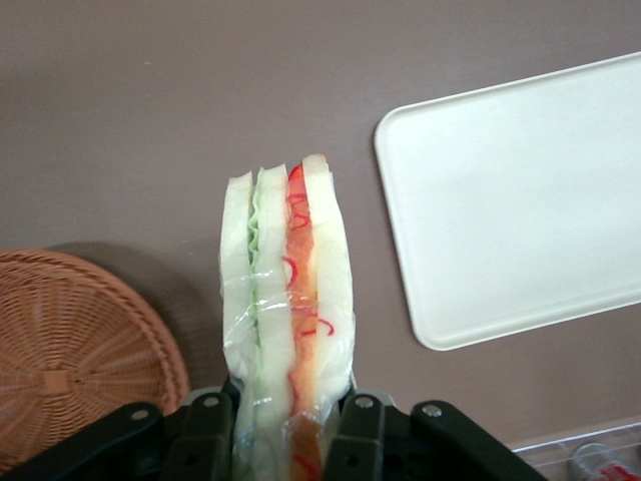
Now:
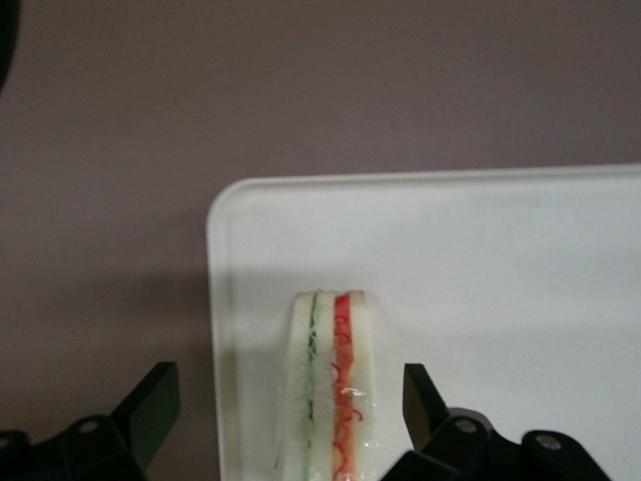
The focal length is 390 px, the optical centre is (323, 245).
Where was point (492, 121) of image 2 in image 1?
[548, 33]
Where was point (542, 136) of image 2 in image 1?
[584, 37]
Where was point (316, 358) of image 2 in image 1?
moved
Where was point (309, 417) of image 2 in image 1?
moved
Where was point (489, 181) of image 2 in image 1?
[551, 76]
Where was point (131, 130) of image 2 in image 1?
[303, 87]
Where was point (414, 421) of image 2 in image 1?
on the gripper
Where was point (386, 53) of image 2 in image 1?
out of view
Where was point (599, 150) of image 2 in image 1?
[625, 38]
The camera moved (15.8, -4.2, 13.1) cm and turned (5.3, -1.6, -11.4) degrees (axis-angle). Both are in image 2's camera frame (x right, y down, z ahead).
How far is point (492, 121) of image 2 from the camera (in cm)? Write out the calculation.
In image 1: (548, 33)
Lens distortion: small
With the camera's turn undone = (548, 33) rotated by (-5.3, 1.6, 11.4) degrees = (587, 122)
Parallax in x = 587 - 492 = 95 px
Pixels from centre = 587 - 323 = 264 px
Depth = (focal length × move right - pixels from centre × move ahead) / parallax = (390 × 15.8 - 264 × 13.1) / 95 = (6162 - 3458.4) / 95 = 2703.6 / 95 = 28.5 cm
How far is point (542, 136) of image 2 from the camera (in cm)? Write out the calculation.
In image 1: (584, 37)
Lens distortion: small
With the camera's turn undone = (584, 37) rotated by (-5.3, 1.6, 11.4) degrees = (622, 132)
Parallax in x = 622 - 542 = 80 px
Pixels from centre = 622 - 323 = 299 px
Depth = (focal length × move right - pixels from centre × move ahead) / parallax = (390 × 15.8 - 299 × 13.1) / 80 = (6162 - 3916.9) / 80 = 2245.1 / 80 = 28.1 cm
